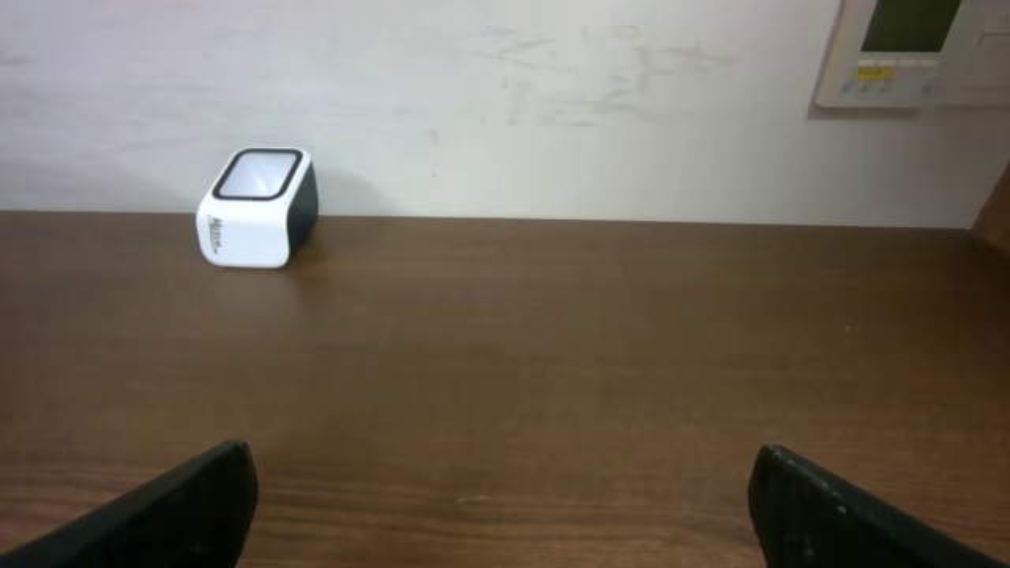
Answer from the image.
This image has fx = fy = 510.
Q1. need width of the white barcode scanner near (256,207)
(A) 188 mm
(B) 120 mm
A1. B

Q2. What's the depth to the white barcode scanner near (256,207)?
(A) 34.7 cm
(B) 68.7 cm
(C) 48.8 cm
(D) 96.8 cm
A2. C

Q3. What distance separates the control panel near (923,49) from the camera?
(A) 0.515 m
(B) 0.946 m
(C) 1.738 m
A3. A

